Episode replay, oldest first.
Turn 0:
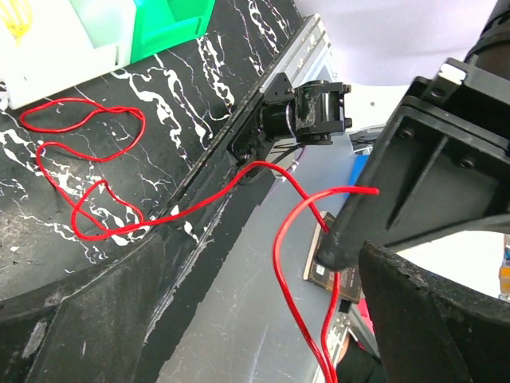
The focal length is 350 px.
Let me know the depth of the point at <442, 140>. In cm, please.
about 15.0 cm
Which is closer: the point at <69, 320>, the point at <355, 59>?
the point at <69, 320>
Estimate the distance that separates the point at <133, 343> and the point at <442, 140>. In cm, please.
about 14.7 cm
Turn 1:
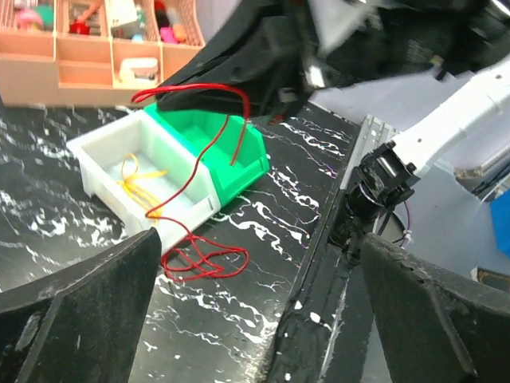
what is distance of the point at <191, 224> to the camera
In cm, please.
about 47.6 cm
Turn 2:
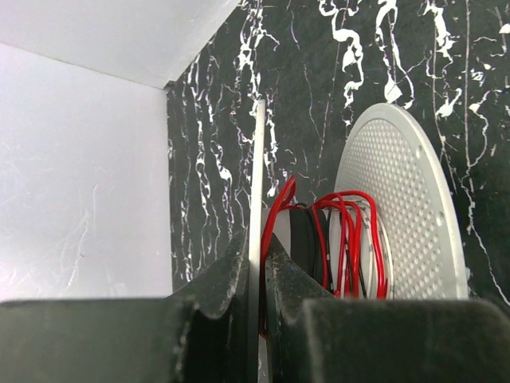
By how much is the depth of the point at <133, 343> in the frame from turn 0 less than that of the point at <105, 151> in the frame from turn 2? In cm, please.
47.6 cm
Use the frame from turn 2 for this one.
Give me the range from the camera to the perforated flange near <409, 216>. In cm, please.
about 13.1 cm
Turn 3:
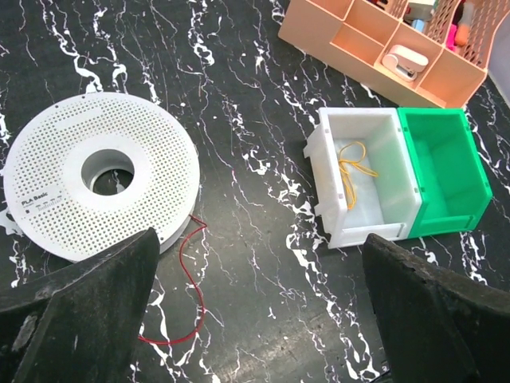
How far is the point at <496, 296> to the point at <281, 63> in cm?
about 53.8 cm
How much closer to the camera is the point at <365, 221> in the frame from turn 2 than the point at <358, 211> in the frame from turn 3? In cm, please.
35.1 cm
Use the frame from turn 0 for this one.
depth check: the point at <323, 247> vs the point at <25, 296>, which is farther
the point at <323, 247>
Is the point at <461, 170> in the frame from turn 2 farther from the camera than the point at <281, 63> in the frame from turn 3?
no
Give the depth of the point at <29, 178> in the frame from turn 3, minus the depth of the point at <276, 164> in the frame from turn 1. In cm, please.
-27.9 cm
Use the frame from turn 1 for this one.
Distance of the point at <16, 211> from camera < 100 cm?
yes
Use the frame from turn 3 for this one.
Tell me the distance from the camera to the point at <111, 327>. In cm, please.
about 10.4 cm
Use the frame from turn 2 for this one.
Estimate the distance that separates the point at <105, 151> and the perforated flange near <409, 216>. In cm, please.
about 56.1 cm
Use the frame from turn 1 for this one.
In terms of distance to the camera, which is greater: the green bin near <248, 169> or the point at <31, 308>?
the green bin near <248, 169>
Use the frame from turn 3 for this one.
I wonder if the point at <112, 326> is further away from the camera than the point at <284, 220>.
no
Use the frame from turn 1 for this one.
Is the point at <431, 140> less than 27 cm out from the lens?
no
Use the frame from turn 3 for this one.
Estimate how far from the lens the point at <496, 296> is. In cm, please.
about 7.7 cm
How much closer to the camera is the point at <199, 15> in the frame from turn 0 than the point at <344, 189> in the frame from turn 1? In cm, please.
24.2 cm
